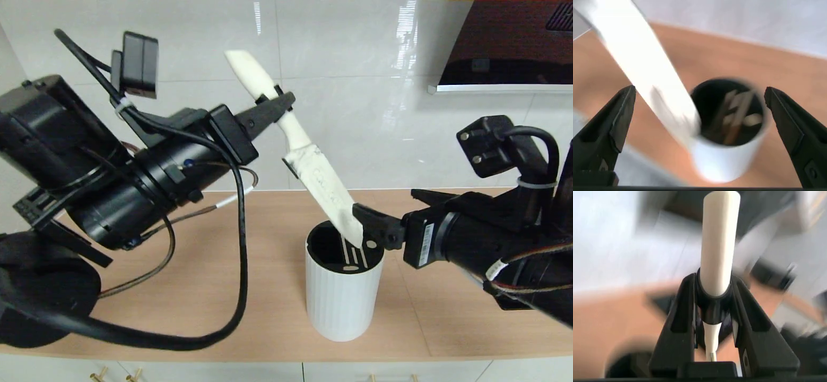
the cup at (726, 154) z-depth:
28.1 centimeters
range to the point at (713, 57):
74.8 centimeters
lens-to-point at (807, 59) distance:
67.3 centimeters
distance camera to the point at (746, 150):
29.0 centimeters
